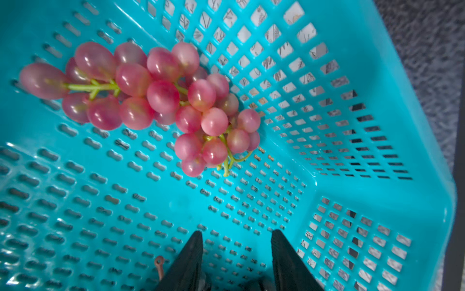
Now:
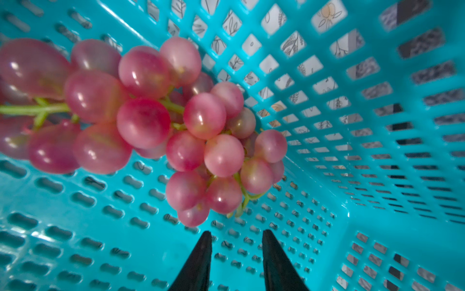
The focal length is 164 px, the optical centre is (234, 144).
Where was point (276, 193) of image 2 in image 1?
[256, 163]
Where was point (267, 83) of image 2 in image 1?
[244, 74]
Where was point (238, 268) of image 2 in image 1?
[226, 219]
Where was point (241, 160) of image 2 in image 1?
[226, 124]
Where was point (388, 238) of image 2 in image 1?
[343, 198]
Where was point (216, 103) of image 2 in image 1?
[209, 86]
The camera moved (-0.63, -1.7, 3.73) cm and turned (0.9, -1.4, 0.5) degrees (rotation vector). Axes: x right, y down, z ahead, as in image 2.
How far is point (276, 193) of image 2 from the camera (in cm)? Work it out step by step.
Match in image 1: (256, 163)
Lens distortion: small
Corrected for the turn = (256, 163) rotated by (-0.9, 1.4, -0.5) degrees = (260, 165)
Parallax in y = 165 − 193 = -28 px
Pixels from centre = 165 − 144 = 21 px
Depth = (focal length × move down − pixels from centre × move ahead) / parallax = (164 × (-1.7) − 21 × 3.73) / (-28) = (-278.8 − 78.33) / (-28) = -357.13 / (-28) = 12.8 cm
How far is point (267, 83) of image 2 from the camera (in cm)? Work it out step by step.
Match in image 1: (244, 74)
Lens distortion: small, but non-square pixels can throw off triangulation
Estimated depth ≈ 8.6 cm
